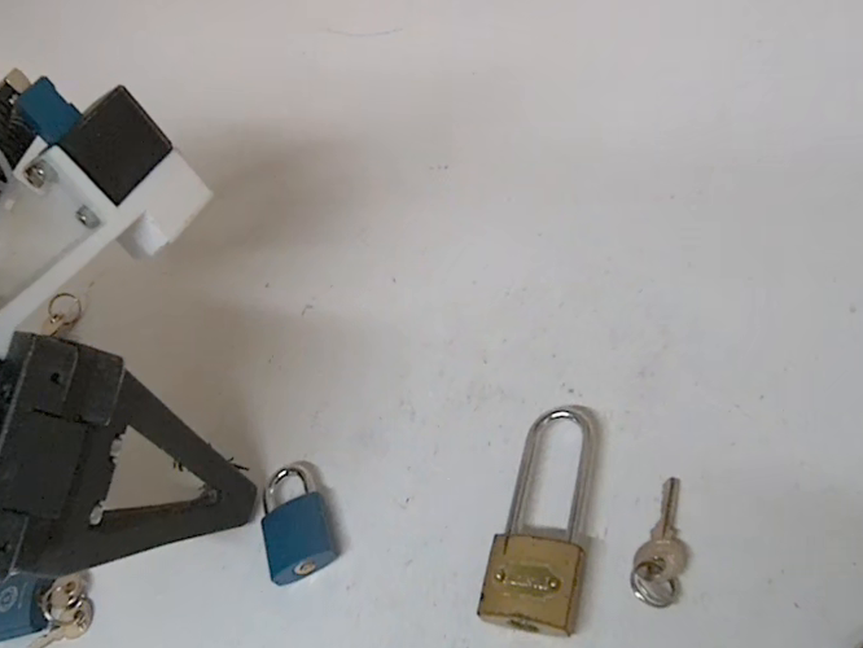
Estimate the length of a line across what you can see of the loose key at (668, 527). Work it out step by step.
Real span ≈ 3.9 cm
Edge pixels: (649, 606), (680, 482)
Apparent span = √((680 - 649)² + (606 - 482)²) = 128 px
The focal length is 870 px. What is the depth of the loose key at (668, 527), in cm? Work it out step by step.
Distance = focal length · real span / apparent span = 870 · 3.9 / 128 = 26.5 cm
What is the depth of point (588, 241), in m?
0.35
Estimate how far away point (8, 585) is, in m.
0.35
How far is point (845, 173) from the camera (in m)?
0.32
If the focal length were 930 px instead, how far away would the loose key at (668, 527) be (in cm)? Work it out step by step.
Distance = focal length · real span / apparent span = 930 · 3.9 / 128 = 28.3 cm
